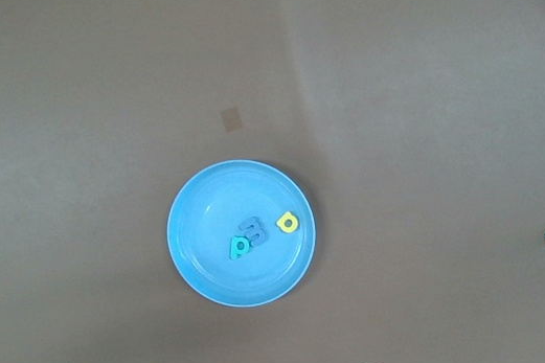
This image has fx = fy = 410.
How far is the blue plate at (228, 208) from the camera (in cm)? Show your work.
Real span ≈ 19.8 cm
Opposite edges: (167, 233), (315, 233)
Span in the image = 315 - 167 = 148 px
Distance from the camera = focal length · real span / span in the image = 410 · 19.8 / 148 = 54.9 cm
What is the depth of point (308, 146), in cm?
54.4
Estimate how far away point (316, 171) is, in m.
0.55
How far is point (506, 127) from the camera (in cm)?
52.4
